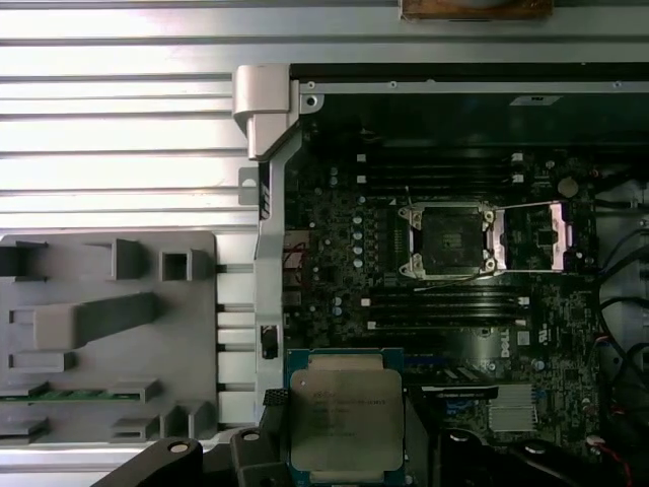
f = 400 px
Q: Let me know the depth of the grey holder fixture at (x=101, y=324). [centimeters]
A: 30.4
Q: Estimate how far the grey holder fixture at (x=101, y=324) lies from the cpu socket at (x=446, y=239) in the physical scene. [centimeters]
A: 30.7
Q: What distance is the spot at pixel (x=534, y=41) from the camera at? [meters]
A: 0.419
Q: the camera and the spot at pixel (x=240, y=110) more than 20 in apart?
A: no
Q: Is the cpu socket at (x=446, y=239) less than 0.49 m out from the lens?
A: yes
